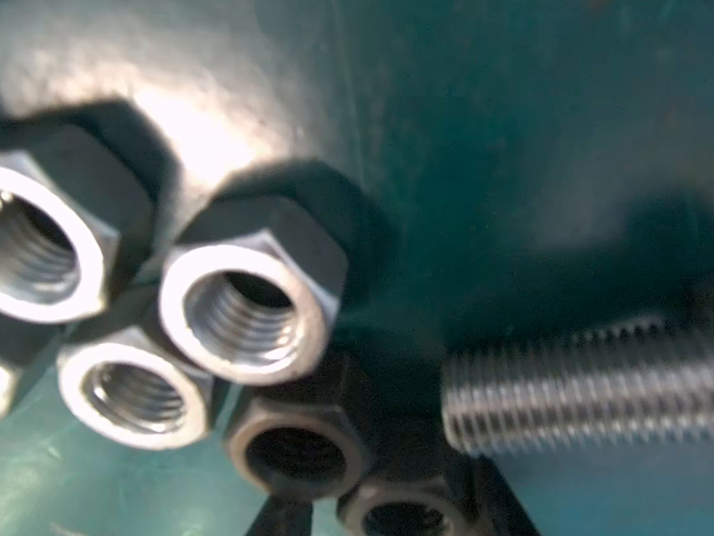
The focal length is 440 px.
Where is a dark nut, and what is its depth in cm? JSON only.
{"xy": [308, 469], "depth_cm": 7.8}
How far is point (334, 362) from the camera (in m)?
0.075
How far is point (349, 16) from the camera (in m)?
0.052
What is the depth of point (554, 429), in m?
0.063
